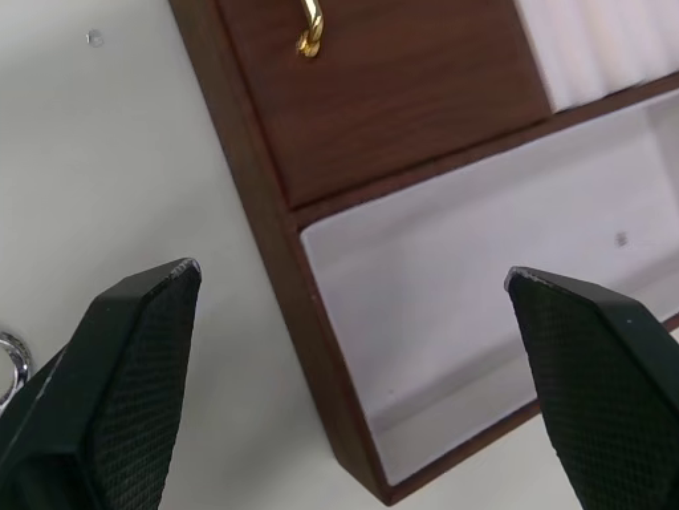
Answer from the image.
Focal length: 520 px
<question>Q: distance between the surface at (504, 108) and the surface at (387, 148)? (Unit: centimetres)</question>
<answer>Approx. 3.7 cm</answer>
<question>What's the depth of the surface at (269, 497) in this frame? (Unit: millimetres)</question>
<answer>Approx. 121 mm</answer>
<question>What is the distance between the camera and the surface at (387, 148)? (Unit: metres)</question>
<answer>Approx. 0.116 m</answer>
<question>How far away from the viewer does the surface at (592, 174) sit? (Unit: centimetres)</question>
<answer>Approx. 17.6 cm</answer>
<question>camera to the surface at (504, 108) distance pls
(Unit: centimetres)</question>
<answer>Approx. 13.1 cm</answer>
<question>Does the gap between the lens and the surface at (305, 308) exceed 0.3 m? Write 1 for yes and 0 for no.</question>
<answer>0</answer>
